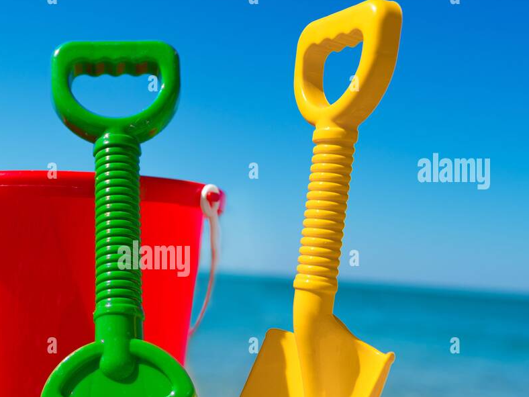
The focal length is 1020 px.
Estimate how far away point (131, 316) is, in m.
0.46
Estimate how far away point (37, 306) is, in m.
0.49
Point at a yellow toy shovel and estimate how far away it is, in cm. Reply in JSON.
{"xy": [319, 353], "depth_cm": 45.6}
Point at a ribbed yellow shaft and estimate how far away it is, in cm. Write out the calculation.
Location: (325, 211)
Opposite edges: (314, 291), (337, 127)
Size in the image = sqrt((337 - 314)^2 + (291 - 127)^2) = 166 px
Real size ≈ 7.3 cm
Depth = focal length * real size / size in the image = 1020 * 7.3 / 166 = 44.9 cm
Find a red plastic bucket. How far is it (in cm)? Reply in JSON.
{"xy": [26, 299], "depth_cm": 49.0}
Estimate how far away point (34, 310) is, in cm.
49.0
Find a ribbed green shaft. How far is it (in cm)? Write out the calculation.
Location: (118, 225)
Opposite edges: (116, 134), (118, 312)
Size in the image = sqrt((118 - 116)^2 + (312 - 134)^2) = 178 px
Real size ≈ 8.0 cm
Depth = focal length * real size / size in the image = 1020 * 8.0 / 178 = 45.8 cm
